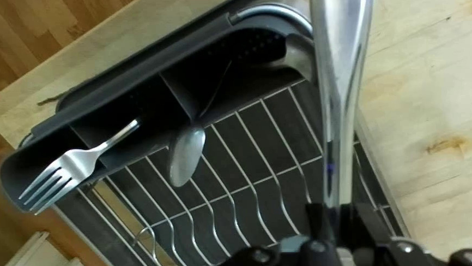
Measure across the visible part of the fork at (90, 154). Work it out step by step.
Physical size ≈ 14.2 cm
Edge pixels: (20, 207), (137, 120)
Size in pixels = √((137 - 20)² + (207 - 120)²) = 146 px
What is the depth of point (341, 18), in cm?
14.6
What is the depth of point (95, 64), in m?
0.458
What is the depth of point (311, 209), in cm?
16.1
